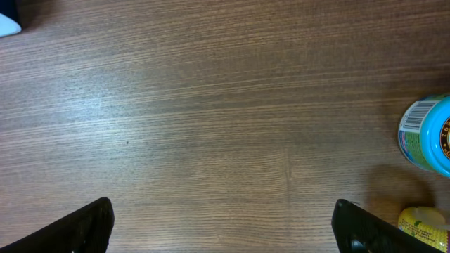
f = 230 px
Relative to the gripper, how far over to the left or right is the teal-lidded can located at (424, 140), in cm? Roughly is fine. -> Looks like 16 cm right.
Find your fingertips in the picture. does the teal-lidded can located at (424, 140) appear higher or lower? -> The teal-lidded can located at (424, 140) is higher in the picture.
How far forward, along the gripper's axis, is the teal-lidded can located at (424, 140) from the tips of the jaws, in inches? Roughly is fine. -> The teal-lidded can located at (424, 140) is 4 in ahead.
